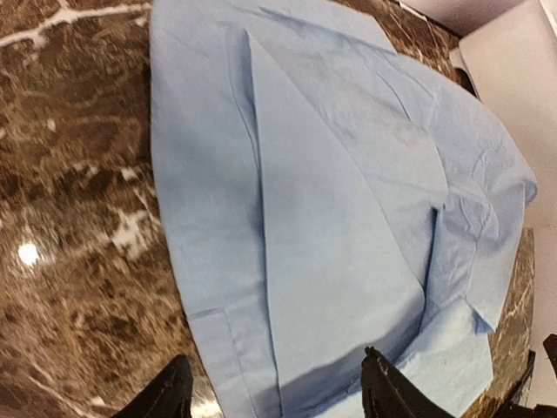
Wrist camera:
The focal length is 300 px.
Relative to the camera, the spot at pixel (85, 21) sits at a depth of 15.0 cm.
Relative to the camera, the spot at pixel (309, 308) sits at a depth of 20.1 cm.
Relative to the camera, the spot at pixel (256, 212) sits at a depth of 18.2 cm.
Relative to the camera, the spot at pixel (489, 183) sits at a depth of 25.5 cm.
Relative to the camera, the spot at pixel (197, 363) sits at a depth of 17.0 cm.
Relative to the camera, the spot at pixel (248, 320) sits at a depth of 18.3 cm.
